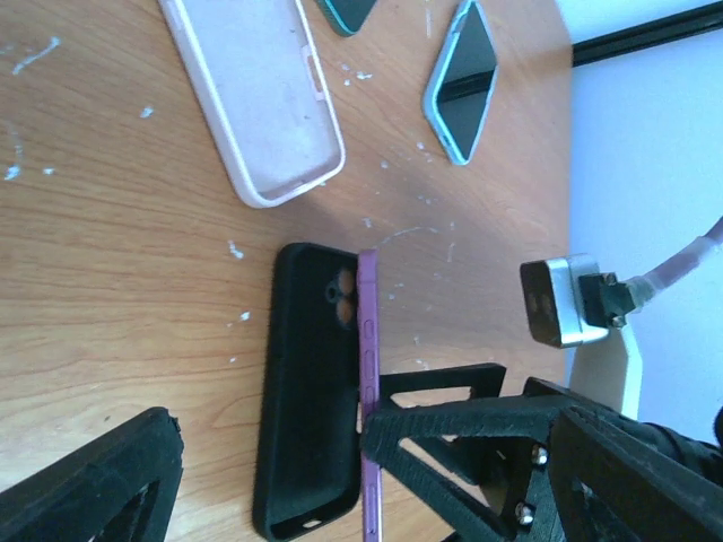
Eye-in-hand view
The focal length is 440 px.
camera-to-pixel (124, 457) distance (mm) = 74
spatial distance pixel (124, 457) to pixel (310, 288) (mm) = 164
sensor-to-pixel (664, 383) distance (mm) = 651
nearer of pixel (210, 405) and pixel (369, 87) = pixel (210, 405)
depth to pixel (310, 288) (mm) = 236
